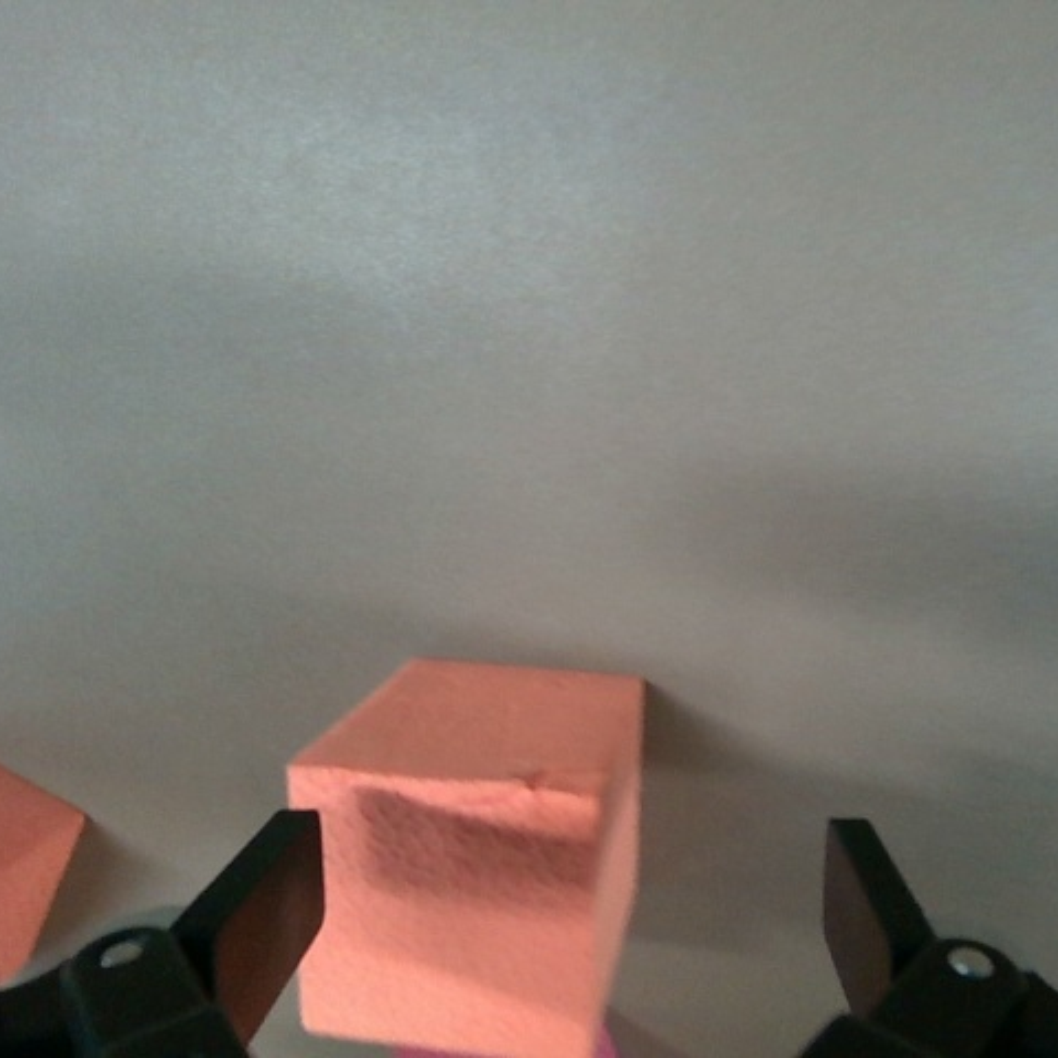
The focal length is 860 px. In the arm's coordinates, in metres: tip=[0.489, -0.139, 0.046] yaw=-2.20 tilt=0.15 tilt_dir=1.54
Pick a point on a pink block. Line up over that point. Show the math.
Pink block: pixel (477, 792)
Where the gripper would land: (574, 861)
Offset right in the image: about -0.017 m
Offset up in the image: about 0.016 m
Image right, in the arm's axes = (cos(yaw), sin(yaw)) = (cos(-2.20), sin(-2.20)) = (-0.589, -0.808)
Image up, in the arm's axes = (-sin(yaw), cos(yaw)) = (0.808, -0.589)
Move = offset right * image right + offset up * image up = -0.017 * (-0.589, -0.808) + 0.016 * (0.808, -0.589) = (0.023, 0.004) m
Goal = tip + move = (0.489, -0.139) + (0.023, 0.004) = (0.512, -0.135) m
Length of the move = sqrt(0.023^2 + 0.004^2) = 0.023 m
Lined up before moving (within 0.02 m)? 0.023 >= 0.02, so no
